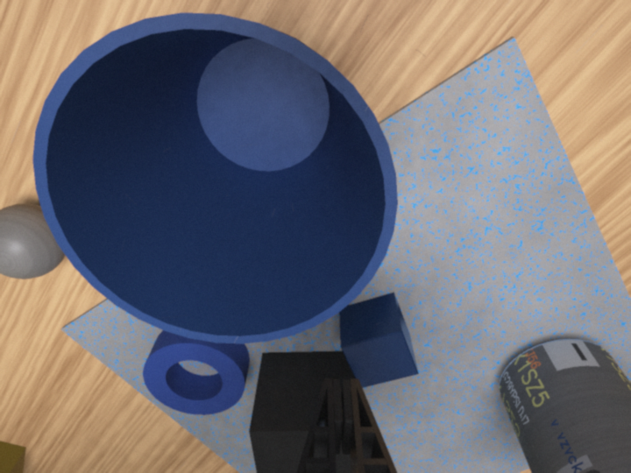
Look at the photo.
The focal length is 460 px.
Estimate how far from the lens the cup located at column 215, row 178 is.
~193 mm
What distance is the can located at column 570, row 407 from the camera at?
~224 mm
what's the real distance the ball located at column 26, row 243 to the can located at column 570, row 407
~265 mm
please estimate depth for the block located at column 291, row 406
~238 mm
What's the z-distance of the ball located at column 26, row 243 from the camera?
~205 mm
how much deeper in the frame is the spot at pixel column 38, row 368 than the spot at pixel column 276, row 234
~116 mm
